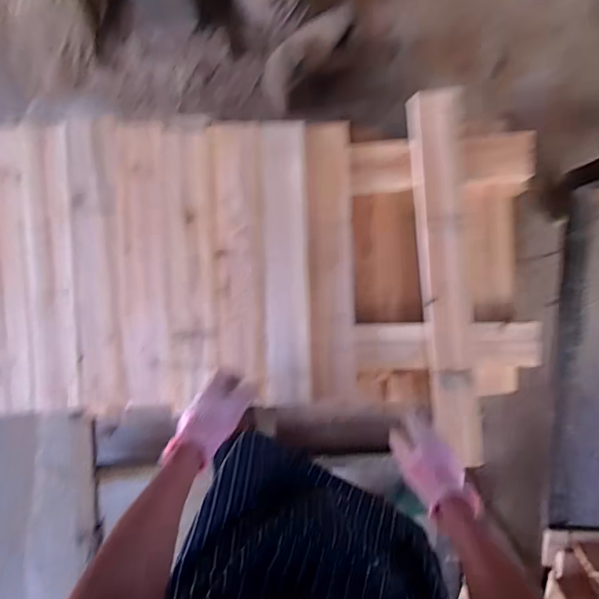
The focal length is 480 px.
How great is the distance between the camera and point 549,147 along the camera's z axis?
1.350 m

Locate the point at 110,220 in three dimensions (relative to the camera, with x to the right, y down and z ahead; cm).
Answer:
(-32.3, -13.5, 82.9)

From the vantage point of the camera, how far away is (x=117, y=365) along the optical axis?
2.765 feet

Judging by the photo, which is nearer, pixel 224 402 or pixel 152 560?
pixel 152 560

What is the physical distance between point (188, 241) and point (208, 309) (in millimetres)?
124

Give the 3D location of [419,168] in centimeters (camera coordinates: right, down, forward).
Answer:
(21.7, -23.7, 87.6)

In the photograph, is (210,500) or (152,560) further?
(210,500)

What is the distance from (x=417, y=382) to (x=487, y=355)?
5.26 inches

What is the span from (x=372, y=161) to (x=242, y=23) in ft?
1.967

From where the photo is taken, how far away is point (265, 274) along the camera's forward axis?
0.852 m

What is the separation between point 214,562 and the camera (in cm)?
61.0

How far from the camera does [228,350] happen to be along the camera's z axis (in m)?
0.849

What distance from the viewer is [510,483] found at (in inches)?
51.94

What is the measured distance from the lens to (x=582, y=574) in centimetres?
102.2

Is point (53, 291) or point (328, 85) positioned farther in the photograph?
point (328, 85)

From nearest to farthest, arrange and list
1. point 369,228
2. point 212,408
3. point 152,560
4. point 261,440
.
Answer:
point 152,560 → point 212,408 → point 261,440 → point 369,228

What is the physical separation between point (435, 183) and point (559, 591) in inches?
35.28

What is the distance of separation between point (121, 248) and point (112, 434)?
23.00 inches

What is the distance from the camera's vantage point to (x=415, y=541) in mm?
790

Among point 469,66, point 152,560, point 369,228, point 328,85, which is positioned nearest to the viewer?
point 152,560

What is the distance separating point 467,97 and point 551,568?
3.950ft

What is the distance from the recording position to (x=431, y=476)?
1.999ft

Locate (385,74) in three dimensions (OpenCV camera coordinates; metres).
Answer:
(0.230, -0.605, 1.297)
